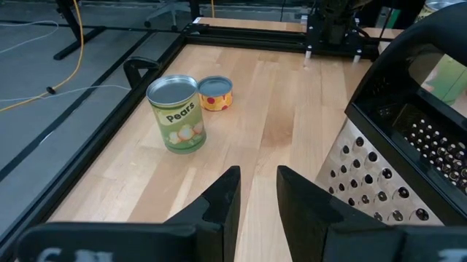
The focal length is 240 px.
1. Where would you grab the box grater, its left or right side, to pull it out toward the nearest side edge of the image?
Right.
2. Suppose a hand presses on the camera-view right side of the box grater and shoves it sideways; will the box grater go toward the gripper or away from the gripper?
Toward the gripper.
